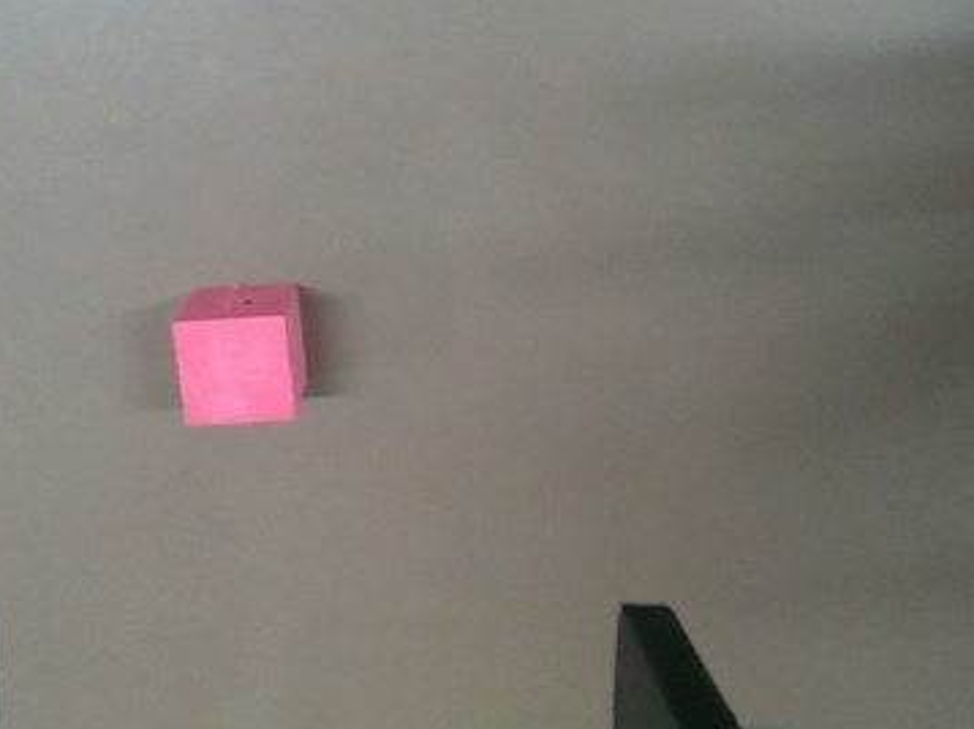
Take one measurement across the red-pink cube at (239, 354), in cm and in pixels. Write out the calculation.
Real size ≈ 7.8 cm
Opposite edges: (236, 285), (243, 424)
Size in the image = √((243 − 236)² + (424 − 285)²) = 139 px
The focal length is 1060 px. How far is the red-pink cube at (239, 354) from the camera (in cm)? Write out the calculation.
Distance = focal length × real size / size in the image = 1060 × 7.8 / 139 = 59.5 cm
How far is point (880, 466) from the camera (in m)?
0.62
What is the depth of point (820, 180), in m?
0.58
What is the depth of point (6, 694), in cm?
68.5
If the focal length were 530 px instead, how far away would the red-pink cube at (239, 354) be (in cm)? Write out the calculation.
Distance = focal length × real size / size in the image = 530 × 7.8 / 139 = 29.7 cm
